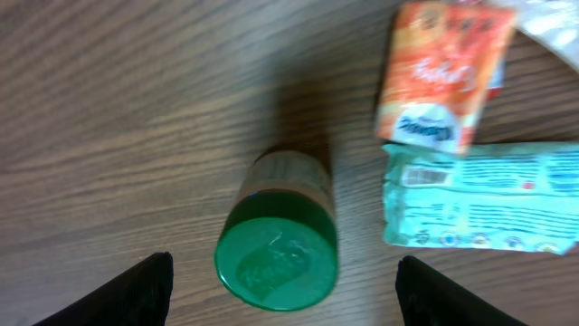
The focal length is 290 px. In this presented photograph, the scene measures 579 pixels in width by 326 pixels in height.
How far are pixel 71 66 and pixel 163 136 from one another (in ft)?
0.251

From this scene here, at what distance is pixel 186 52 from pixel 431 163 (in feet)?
0.571

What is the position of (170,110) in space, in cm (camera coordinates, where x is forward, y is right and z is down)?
(21.0, -8.3, -3.7)

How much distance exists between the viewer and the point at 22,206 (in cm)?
26.3

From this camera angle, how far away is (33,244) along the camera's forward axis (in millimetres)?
283

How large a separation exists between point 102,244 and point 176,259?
72 mm

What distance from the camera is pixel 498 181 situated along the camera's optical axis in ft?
0.593

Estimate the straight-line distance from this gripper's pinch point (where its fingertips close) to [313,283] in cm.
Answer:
6.3

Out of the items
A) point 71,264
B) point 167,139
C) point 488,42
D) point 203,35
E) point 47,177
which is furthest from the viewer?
point 71,264

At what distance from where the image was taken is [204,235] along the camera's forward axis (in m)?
0.256

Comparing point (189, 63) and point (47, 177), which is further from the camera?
point (47, 177)

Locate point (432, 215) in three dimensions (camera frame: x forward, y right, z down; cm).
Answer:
(20.2, 10.1, 3.7)

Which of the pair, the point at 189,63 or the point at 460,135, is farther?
the point at 189,63

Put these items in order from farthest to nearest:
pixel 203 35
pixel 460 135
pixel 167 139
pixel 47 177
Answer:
pixel 47 177 > pixel 167 139 > pixel 203 35 > pixel 460 135

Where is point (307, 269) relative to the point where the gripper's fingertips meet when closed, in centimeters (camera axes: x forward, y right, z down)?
(5.2, 1.0, 1.9)

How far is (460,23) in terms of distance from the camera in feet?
0.464

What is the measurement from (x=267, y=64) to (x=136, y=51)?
0.089m

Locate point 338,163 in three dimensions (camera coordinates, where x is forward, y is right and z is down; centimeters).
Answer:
(21.5, 3.8, 0.1)

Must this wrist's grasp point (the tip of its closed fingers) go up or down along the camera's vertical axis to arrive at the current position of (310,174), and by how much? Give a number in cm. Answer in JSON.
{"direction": "up", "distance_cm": 2.7}

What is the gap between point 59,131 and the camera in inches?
8.92

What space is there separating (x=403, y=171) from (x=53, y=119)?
0.261 m

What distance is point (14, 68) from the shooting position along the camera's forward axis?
0.683ft

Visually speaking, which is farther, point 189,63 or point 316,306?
point 316,306

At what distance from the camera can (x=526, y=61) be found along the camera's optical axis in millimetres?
173

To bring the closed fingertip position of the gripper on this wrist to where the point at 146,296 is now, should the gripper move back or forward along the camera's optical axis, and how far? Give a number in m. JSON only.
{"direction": "back", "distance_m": 0.017}

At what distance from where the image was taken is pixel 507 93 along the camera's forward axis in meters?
0.182

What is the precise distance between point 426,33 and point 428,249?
0.559 ft
